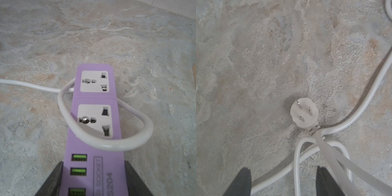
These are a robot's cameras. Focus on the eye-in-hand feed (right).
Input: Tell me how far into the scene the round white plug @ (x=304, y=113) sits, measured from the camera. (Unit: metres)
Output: 0.227 metres
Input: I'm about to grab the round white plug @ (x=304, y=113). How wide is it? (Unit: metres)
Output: 0.044 metres
